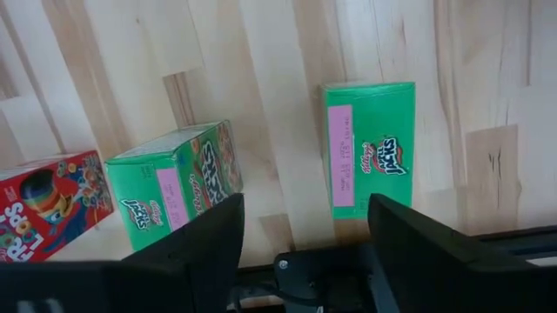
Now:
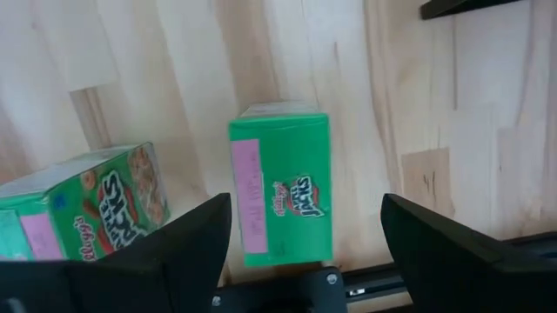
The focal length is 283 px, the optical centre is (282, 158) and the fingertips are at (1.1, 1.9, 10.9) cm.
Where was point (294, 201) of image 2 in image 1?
[380, 160]
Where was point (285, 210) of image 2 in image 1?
[372, 168]
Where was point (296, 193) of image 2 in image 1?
[382, 153]
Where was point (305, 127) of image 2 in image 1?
[393, 94]
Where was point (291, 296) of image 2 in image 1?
[351, 263]
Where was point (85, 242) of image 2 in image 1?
[196, 195]
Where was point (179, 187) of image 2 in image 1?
[252, 161]
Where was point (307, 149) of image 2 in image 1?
[394, 114]
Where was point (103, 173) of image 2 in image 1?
[202, 142]
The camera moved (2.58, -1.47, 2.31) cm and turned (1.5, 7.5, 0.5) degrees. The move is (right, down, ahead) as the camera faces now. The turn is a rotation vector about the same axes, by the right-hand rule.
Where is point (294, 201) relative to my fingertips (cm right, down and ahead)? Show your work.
Match in image 1: (380, 160)
Lens distortion: small
Without the rotation = (380, 160) rotated by (-1.5, -7.5, -0.5) degrees = (340, 167)
Parallax in x = 340 - 294 = 46 px
Pixels from centre = 340 - 282 = 58 px
Depth = (focal length · move right - pixels from centre · move ahead) / parallax = (283 · 2.58 - 58 · 2.31) / 46 = (730.14 - 133.98) / 46 = 596.16 / 46 = 13.0 cm
Right of the camera = (x - centre x) · depth / focal length = (294 - 282) · 13.0 / 283 = 0.6 cm
Down from the camera = (y - centre y) · depth / focal length = (201 - 158) · 13.0 / 283 = 2.0 cm
Offset = (right, down, depth) - fingertips = (0.6, 2.0, 13.0) - (1.1, 1.9, 10.9) = (-0.5, 0.1, 2.1) cm
Between the fingers? no
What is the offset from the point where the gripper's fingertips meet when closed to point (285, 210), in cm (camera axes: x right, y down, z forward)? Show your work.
Match in image 1: (372, 168)
Lens distortion: small
Without the rotation = (372, 168) rotated by (-1.5, -7.5, -0.5) degrees = (333, 174)
Parallax in x = 333 - 285 = 48 px
Pixels from centre = 333 - 282 = 51 px
Depth = (focal length · move right - pixels from centre · move ahead) / parallax = (283 · 2.58 - 51 · 2.31) / 48 = (730.14 - 117.81) / 48 = 612.33 / 48 = 12.8 cm
Right of the camera = (x - centre x) · depth / focal length = (285 - 282) · 12.8 / 283 = 0.1 cm
Down from the camera = (y - centre y) · depth / focal length = (210 - 158) · 12.8 / 283 = 2.4 cm
Offset = (right, down, depth) - fingertips = (0.1, 2.4, 12.8) - (1.1, 1.9, 10.9) = (-1.0, 0.5, 1.9) cm
Between the fingers? no
